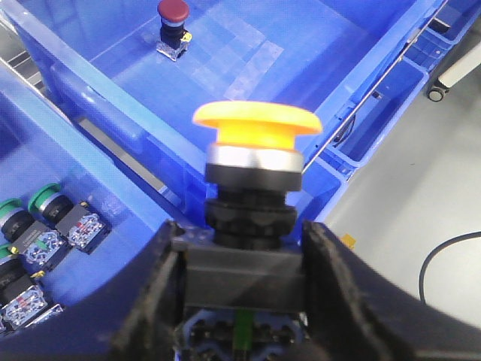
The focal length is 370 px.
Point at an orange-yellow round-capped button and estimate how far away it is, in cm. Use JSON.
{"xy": [244, 123], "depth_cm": 9.5}
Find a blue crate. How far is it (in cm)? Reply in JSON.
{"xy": [381, 112], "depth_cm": 126.8}
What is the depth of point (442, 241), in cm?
125.6
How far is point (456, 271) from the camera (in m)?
1.21
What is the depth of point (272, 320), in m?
0.09
